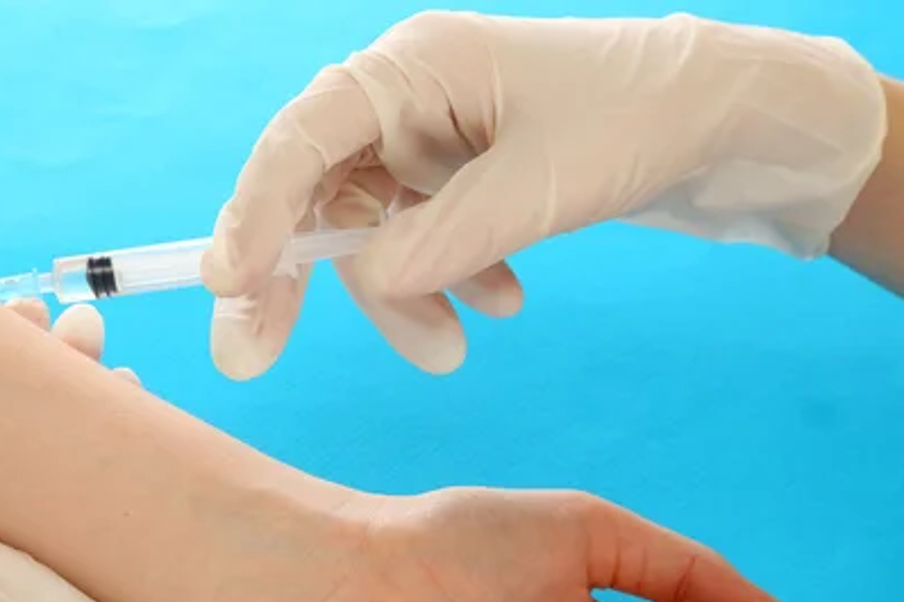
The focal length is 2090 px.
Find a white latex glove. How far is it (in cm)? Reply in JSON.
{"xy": [532, 162], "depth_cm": 56.2}
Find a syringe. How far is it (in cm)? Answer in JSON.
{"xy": [135, 269], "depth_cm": 55.8}
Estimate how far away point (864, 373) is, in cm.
68.7
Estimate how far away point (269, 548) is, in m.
0.591
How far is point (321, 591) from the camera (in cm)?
58.4
